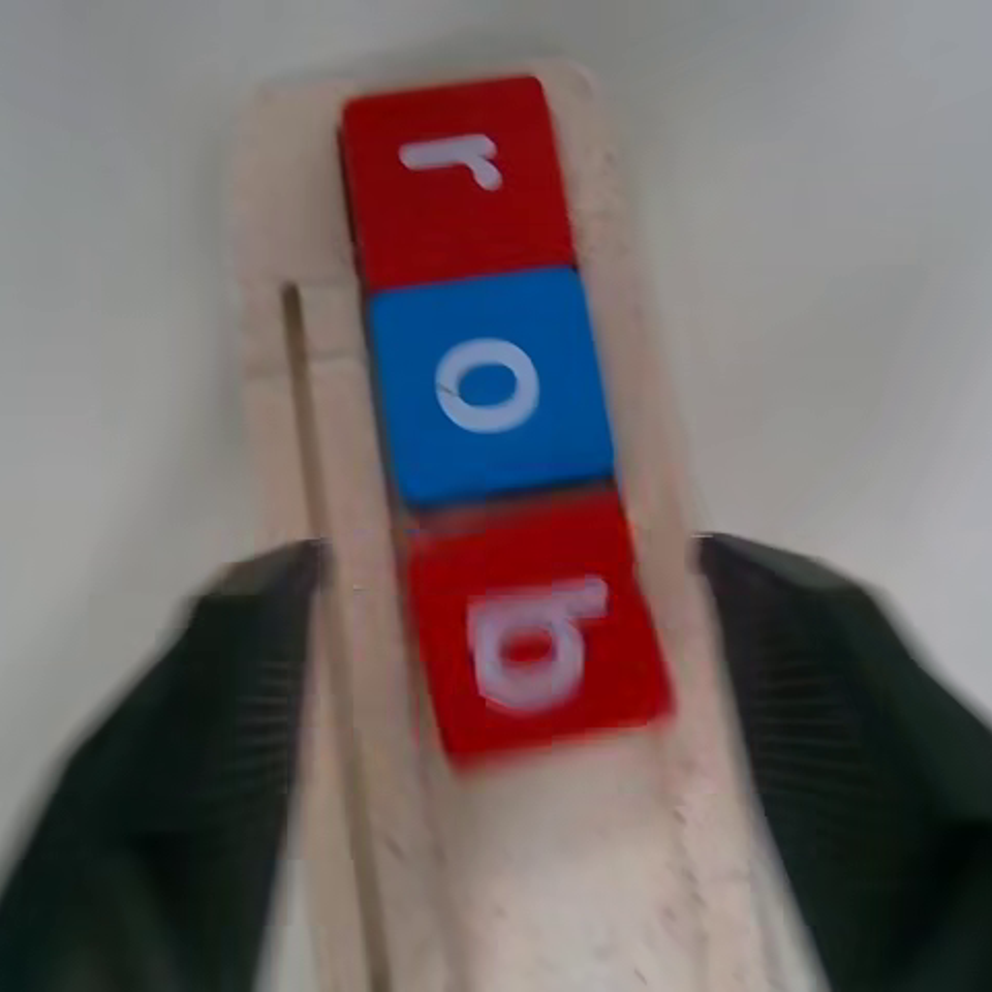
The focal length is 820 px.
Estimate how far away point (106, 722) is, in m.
0.070
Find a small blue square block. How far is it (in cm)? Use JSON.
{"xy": [488, 373], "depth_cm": 10.9}
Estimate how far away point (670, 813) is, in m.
0.106
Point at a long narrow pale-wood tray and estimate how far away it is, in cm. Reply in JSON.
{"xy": [583, 866], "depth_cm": 10.5}
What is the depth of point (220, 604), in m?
0.082
